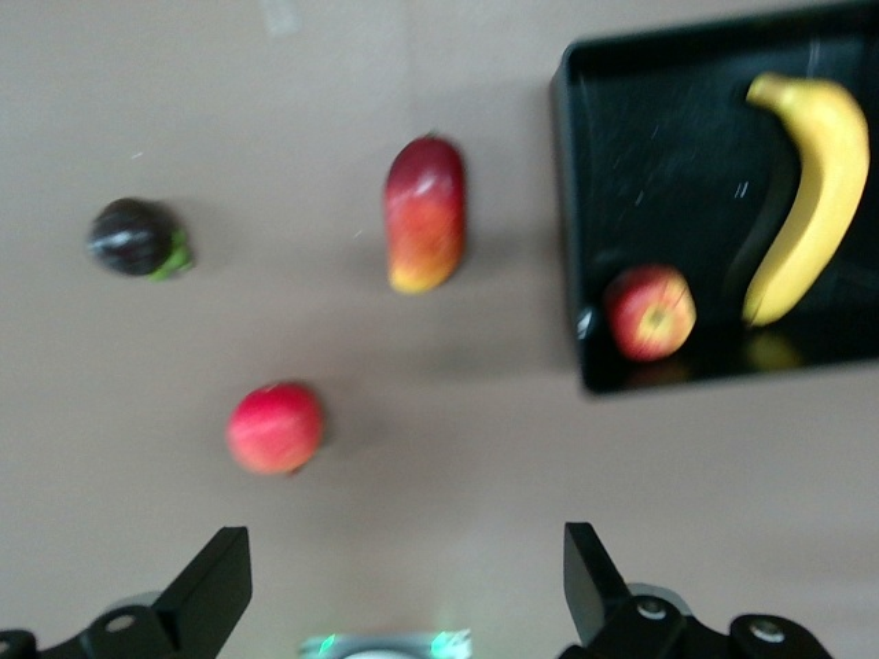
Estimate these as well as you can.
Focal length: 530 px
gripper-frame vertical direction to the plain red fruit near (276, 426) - down
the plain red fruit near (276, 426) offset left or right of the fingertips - left: 0.133 m
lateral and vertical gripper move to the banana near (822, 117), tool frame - right: 0.287 m, up: 0.202 m
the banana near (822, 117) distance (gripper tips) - 0.425 m
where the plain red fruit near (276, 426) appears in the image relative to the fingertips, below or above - above
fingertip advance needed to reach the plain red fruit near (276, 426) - 0.288 m
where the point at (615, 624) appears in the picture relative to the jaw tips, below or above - below
